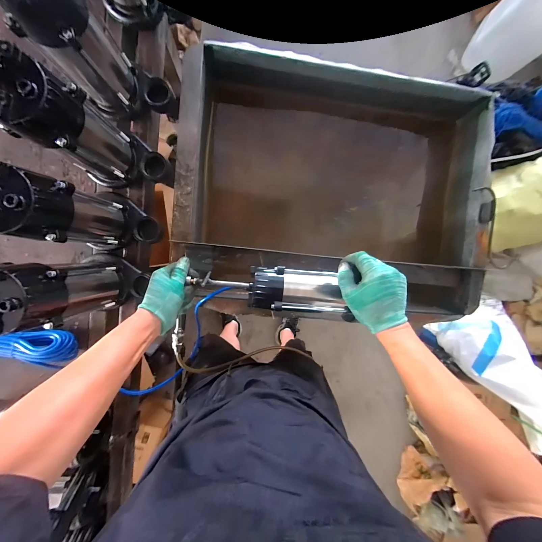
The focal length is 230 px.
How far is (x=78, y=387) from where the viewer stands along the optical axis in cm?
29.7

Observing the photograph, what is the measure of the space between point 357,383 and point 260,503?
4.455 feet

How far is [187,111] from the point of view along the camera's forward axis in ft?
1.637

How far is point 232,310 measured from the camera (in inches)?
21.91

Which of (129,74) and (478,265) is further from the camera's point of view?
(478,265)

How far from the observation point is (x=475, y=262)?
588 millimetres

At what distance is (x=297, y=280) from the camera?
461 mm

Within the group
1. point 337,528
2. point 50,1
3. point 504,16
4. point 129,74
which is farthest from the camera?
point 504,16

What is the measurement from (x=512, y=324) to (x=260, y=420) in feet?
4.252

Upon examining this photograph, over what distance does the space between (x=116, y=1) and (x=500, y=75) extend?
1.610 metres

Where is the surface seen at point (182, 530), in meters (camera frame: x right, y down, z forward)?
(-0.063, 0.186, 0.166)

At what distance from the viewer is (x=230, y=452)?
26.3 centimetres

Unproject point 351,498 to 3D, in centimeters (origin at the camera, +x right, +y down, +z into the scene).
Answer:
(7.8, 22.1, 22.5)

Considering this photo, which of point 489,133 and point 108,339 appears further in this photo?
point 489,133

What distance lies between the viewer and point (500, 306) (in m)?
1.148

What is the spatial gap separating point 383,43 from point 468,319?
4.764 feet

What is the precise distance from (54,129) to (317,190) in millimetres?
540

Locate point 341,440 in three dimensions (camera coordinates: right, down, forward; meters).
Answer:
(0.101, 0.243, 0.334)

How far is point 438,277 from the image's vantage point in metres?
0.629

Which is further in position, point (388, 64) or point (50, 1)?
point (388, 64)

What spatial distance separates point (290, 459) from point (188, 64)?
72.4cm

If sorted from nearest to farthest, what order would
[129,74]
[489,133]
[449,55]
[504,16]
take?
[129,74], [489,133], [504,16], [449,55]

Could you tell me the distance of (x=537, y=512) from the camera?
0.762ft
